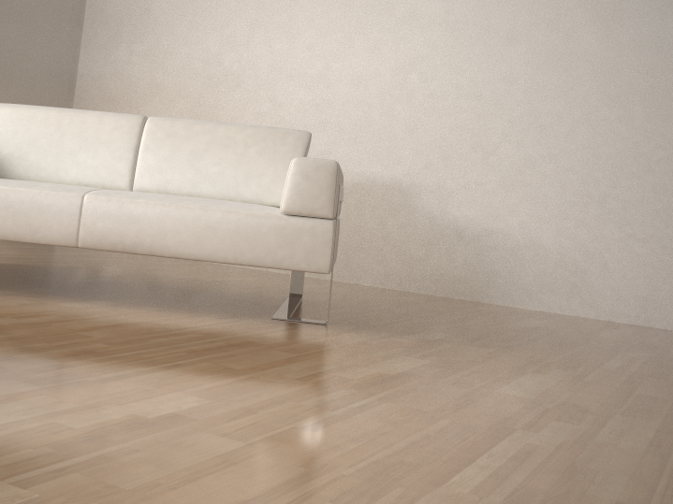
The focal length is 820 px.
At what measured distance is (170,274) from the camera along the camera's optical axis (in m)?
4.20

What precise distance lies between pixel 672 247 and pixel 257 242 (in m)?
2.19

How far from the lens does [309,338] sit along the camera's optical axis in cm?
264

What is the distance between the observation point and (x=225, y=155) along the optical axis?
3.45m

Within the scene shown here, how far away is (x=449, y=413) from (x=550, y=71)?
112 inches

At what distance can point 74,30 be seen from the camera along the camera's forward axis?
18.4 feet

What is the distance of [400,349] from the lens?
103 inches

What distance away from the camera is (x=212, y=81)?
5.17m

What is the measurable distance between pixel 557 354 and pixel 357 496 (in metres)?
1.74

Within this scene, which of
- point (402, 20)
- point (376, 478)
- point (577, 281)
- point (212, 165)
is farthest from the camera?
point (402, 20)

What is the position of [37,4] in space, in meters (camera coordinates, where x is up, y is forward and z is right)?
(1.66, 5.28, -2.02)

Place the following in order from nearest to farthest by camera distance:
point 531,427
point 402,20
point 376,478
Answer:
point 376,478
point 531,427
point 402,20

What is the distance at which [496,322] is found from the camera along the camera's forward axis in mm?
3610

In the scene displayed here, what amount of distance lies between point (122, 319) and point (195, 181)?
0.95m

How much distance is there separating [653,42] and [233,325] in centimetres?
261

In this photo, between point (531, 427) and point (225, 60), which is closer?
point (531, 427)

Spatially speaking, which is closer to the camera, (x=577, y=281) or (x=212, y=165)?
(x=212, y=165)

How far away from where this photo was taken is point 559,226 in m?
4.23

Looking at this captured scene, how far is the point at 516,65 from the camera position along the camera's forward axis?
4.31 metres

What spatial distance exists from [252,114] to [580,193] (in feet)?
6.64

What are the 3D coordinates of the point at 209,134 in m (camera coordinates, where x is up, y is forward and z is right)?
(0.50, 3.48, -0.55)

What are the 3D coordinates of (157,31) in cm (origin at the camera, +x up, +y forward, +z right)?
(149, 538, -122)

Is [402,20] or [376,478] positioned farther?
[402,20]
